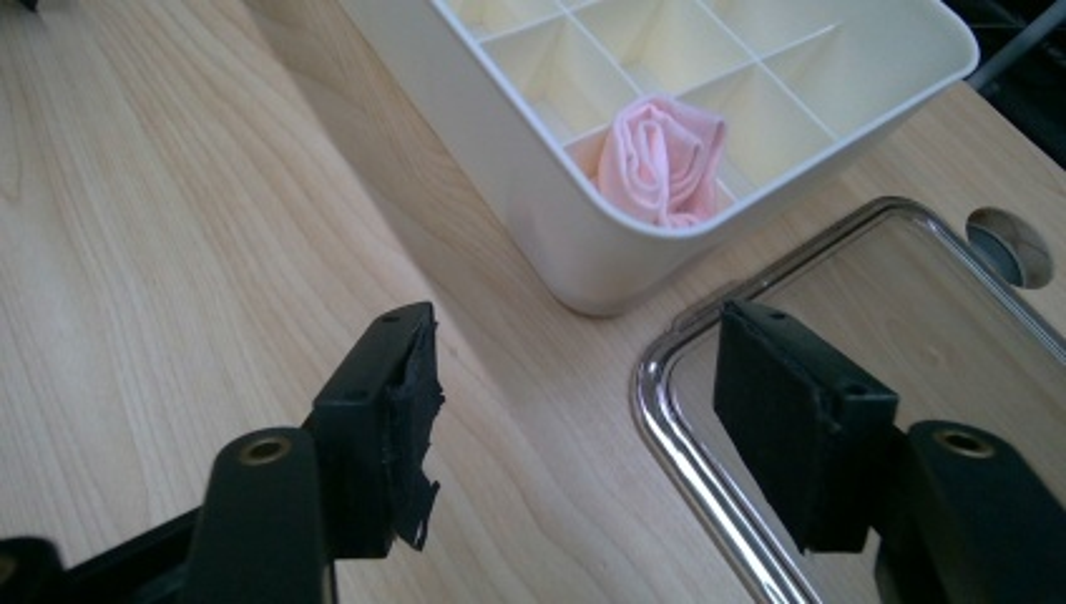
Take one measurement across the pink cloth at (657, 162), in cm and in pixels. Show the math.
Real size ≈ 4.2 cm
Endpoints: (602, 162), (717, 162)
Apparent size = 717 - 602 = 115 px
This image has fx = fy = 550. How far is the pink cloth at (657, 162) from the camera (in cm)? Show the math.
Distance = focal length · real size / apparent size = 550 · 4.2 / 115 = 20.1 cm
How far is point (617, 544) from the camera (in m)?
0.190
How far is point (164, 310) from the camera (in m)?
0.196
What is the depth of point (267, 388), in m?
0.191
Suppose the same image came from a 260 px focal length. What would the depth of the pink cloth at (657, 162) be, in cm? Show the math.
Distance = focal length · real size / apparent size = 260 · 4.2 / 115 = 9.5 cm
